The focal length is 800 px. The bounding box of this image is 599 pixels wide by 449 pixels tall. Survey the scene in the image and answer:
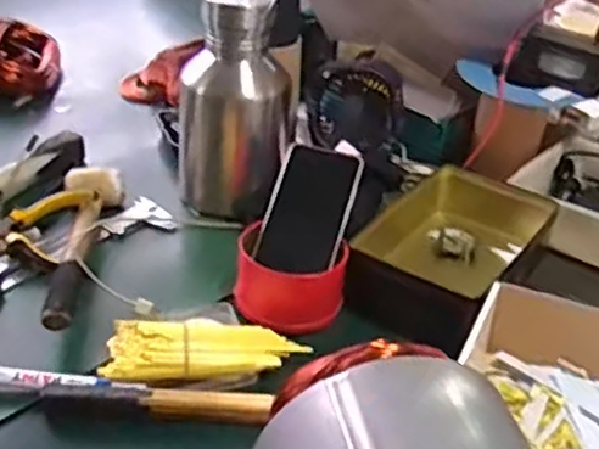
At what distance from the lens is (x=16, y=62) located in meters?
1.21

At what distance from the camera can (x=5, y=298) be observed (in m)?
0.77

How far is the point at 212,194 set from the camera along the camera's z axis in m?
0.92

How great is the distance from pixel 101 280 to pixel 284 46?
379 millimetres

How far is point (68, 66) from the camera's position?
4.674 feet

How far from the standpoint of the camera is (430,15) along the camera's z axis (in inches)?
39.95

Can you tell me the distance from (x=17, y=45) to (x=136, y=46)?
0.46 metres

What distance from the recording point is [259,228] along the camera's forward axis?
31.20 inches

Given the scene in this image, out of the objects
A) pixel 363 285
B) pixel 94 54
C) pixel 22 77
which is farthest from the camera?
pixel 94 54

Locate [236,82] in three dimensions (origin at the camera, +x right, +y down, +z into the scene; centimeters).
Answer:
(-6.9, -15.5, 86.2)

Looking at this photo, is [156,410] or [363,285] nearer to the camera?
[156,410]

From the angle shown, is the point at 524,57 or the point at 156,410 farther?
the point at 524,57

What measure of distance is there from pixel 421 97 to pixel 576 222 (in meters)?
0.27

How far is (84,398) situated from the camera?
0.66m

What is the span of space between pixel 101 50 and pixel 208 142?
2.505 ft

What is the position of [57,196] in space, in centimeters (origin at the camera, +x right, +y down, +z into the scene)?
(-26.3, -3.1, 86.3)

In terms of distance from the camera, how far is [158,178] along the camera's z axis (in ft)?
3.52

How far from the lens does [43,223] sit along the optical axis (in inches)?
34.71

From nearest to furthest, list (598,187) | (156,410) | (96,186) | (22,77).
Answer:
(156,410) → (96,186) → (598,187) → (22,77)

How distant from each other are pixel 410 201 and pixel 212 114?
242 millimetres

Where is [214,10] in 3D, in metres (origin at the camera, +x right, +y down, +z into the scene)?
(-0.090, -0.229, 0.840)

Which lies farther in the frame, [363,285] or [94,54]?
[94,54]

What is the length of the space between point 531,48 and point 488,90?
6.9 centimetres
